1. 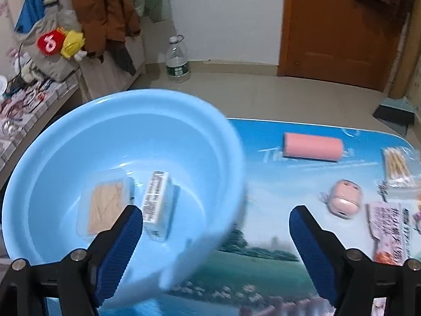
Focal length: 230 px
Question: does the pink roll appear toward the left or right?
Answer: right

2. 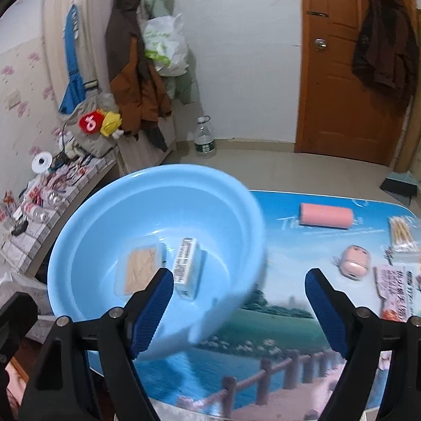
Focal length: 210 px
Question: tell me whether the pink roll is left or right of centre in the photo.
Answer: right

